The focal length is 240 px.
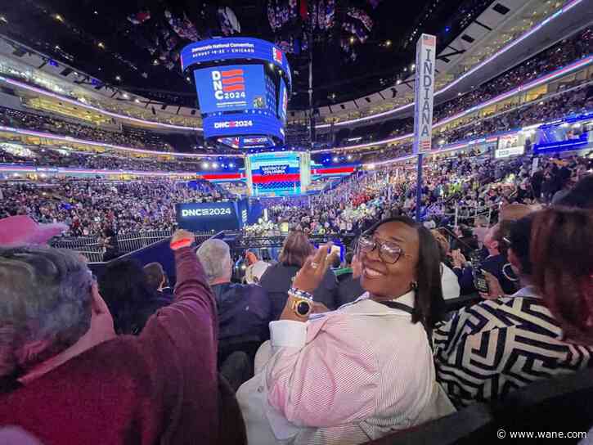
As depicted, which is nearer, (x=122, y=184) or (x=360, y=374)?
(x=360, y=374)

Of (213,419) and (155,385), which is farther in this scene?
(213,419)

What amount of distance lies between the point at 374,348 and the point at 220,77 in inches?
475

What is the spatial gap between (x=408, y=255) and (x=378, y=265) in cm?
15

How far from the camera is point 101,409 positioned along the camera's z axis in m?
0.55

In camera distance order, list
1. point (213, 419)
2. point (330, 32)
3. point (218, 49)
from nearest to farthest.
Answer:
point (213, 419), point (218, 49), point (330, 32)

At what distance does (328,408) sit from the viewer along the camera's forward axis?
0.85 meters

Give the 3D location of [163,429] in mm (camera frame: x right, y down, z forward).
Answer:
(-360, 559, 641)

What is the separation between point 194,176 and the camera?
112ft

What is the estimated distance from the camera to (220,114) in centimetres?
1088

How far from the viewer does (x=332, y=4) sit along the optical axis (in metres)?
9.92

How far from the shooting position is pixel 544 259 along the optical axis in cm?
96

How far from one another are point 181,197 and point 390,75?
80.8 feet

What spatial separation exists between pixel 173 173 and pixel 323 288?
1411 inches

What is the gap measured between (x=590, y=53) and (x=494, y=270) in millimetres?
20030

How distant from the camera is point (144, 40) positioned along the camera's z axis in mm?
11953

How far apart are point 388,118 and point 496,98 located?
16.1 metres

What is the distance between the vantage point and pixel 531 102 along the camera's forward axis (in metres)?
16.9

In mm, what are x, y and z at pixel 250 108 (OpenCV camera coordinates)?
(-2043, -5090, 10602)

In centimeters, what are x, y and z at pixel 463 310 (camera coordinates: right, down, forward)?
(80, 42, 114)

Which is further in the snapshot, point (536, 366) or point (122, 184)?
point (122, 184)

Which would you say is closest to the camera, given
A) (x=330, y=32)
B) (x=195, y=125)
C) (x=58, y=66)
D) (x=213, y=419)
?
(x=213, y=419)

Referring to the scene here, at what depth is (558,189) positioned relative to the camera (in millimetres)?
6039
